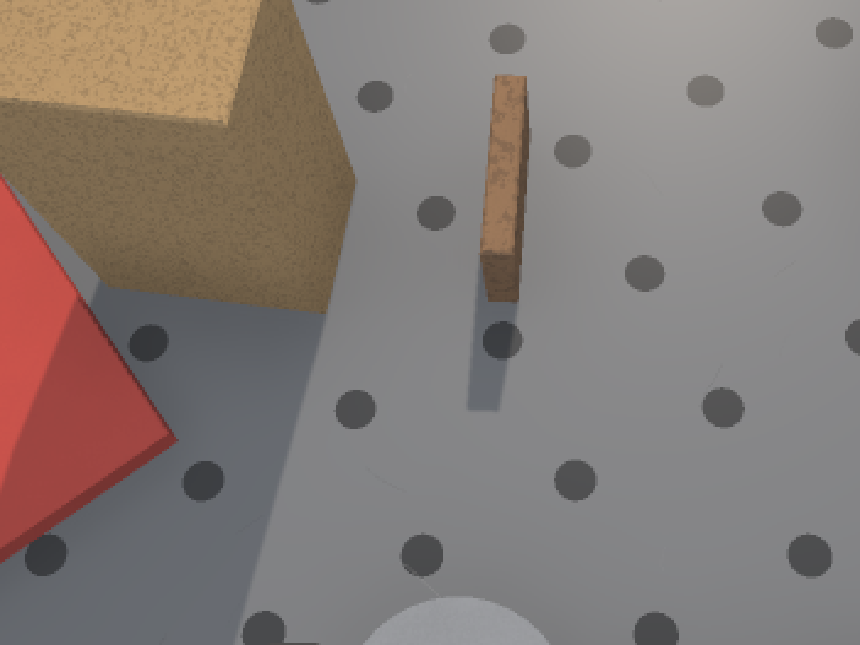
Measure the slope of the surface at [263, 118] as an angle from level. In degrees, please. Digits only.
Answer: 90
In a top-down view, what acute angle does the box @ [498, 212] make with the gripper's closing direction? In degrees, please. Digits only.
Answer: 86
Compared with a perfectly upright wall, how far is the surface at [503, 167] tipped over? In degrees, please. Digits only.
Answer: 89
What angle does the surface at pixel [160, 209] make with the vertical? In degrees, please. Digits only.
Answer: 0
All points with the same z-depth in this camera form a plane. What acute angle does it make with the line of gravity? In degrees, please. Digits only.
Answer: 67
